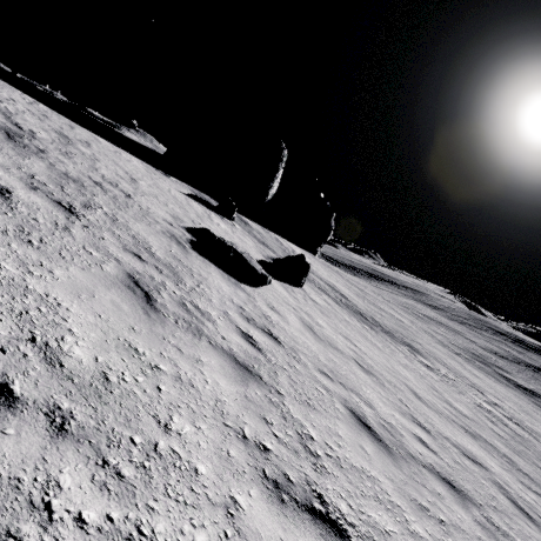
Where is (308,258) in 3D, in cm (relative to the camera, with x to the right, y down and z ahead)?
(349, -110, 3313)

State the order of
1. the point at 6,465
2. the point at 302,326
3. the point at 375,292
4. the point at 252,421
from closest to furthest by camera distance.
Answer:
the point at 6,465, the point at 252,421, the point at 302,326, the point at 375,292

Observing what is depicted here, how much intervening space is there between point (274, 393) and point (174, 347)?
5.04ft

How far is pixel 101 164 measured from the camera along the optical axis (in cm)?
1216

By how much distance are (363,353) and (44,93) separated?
20.4m

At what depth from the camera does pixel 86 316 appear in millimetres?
3957

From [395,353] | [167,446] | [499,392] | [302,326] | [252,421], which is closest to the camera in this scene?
[167,446]

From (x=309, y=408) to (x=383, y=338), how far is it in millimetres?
14894

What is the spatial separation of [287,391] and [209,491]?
272cm

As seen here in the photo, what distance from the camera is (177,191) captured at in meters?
17.7

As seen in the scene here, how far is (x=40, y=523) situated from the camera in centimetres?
202

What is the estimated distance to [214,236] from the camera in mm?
11734

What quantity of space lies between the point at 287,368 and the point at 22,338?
4059 millimetres

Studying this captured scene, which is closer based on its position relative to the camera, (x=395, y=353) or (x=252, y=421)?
(x=252, y=421)

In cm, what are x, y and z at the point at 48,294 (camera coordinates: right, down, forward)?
(-218, 24, 391)

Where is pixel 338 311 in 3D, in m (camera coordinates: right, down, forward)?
(3.20, 1.89, 17.39)

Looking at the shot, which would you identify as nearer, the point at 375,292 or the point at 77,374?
the point at 77,374

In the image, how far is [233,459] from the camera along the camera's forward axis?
3385 millimetres

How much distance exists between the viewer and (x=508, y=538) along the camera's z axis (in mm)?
5664

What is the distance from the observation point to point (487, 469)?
8.47 metres

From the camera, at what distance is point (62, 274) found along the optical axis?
4.43 meters

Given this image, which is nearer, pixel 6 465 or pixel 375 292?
pixel 6 465

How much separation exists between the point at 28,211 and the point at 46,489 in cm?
434
